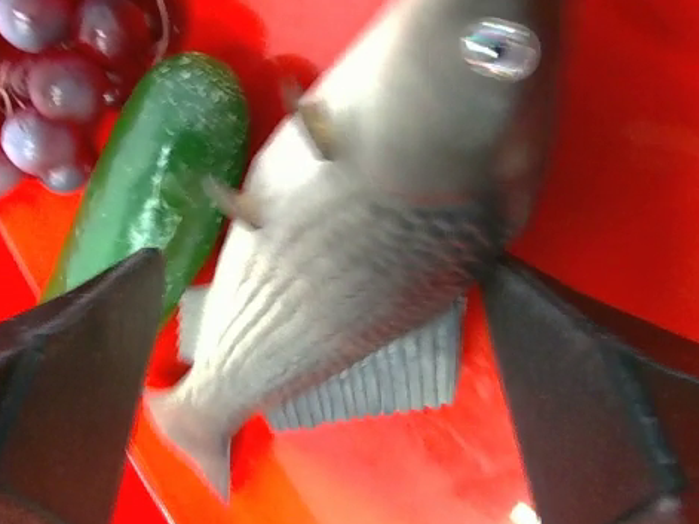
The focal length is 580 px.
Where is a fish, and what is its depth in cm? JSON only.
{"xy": [399, 175], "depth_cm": 11.5}
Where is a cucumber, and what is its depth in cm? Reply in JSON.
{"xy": [181, 128], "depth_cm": 15.3}
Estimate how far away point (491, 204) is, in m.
0.115
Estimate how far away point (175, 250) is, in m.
0.166
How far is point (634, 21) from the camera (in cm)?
12.4
